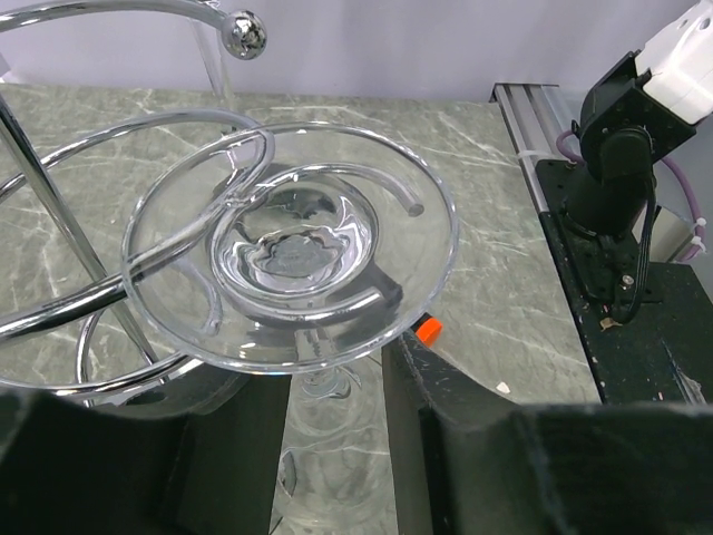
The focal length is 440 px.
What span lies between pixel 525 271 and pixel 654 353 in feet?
0.397

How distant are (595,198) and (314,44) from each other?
1.352ft

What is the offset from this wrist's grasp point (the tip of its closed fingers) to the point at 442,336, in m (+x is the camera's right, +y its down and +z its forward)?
(0.078, 0.036, 0.209)

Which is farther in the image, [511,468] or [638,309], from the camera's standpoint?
[638,309]

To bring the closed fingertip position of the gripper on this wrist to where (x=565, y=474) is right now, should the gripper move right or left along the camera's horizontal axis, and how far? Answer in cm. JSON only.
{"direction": "right", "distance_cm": 2.1}

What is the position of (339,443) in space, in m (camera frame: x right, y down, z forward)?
(-0.011, 0.119, 0.300)

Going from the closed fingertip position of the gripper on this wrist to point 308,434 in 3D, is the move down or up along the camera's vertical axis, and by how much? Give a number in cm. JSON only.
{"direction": "down", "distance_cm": 9.5}

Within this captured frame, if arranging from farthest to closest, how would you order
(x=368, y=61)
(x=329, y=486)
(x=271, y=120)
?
(x=368, y=61) → (x=271, y=120) → (x=329, y=486)

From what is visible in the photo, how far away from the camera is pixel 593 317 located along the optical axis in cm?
37.1

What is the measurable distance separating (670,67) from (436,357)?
32.9 centimetres

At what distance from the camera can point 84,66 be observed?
2.026ft

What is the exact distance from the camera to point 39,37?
592 millimetres

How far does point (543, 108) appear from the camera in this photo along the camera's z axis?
59.0 centimetres

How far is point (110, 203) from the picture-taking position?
45.0cm

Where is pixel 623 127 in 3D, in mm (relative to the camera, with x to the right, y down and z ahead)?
(210, -111, 337)

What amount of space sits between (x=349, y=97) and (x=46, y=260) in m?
0.413

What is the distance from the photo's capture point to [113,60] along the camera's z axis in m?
0.610

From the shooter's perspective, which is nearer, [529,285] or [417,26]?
[529,285]

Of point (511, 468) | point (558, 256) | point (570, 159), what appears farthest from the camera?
point (570, 159)

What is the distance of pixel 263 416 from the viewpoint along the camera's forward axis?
0.101 metres

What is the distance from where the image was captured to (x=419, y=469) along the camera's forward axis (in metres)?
0.063

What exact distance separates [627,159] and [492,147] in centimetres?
20.6

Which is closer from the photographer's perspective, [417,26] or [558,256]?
[558,256]

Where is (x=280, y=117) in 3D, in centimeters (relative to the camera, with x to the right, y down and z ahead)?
(-9.7, -19.8, 56.4)

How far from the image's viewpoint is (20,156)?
0.121 m

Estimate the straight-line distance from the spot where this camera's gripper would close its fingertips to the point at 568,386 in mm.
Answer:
260
